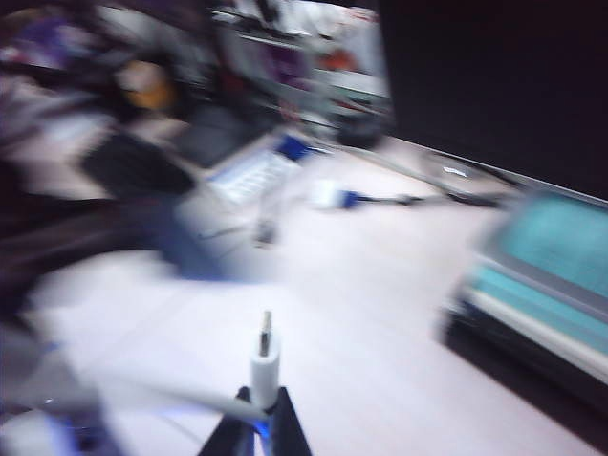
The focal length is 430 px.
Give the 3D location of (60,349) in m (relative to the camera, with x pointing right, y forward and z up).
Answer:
(-0.343, 0.621, -0.171)

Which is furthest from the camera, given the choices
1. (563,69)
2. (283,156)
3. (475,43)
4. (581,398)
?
(283,156)

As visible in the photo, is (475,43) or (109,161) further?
(109,161)

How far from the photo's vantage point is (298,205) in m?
0.72

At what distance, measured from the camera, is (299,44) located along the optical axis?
0.78 meters

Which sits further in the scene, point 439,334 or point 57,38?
point 57,38

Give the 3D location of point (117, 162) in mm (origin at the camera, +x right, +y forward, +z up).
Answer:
(-388, 911, 137)

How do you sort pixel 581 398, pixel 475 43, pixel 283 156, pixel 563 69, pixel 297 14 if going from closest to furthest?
pixel 563 69 → pixel 475 43 → pixel 581 398 → pixel 283 156 → pixel 297 14

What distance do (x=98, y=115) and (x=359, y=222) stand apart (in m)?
0.87

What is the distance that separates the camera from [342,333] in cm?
52.6

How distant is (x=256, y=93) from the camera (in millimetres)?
975

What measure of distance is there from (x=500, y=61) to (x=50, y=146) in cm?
114.0

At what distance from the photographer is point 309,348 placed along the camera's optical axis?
0.52 metres

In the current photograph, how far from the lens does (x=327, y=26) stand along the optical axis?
0.88m

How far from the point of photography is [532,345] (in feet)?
1.34

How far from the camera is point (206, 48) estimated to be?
0.88 m

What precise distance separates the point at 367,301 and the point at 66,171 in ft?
2.64

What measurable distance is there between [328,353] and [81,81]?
0.96m

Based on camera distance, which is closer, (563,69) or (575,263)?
(563,69)

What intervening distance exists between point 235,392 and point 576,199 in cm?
42.8

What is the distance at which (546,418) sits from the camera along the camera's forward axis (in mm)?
405

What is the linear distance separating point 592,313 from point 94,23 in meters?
1.34

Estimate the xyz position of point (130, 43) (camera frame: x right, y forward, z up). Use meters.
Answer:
(-0.470, 1.188, 0.500)
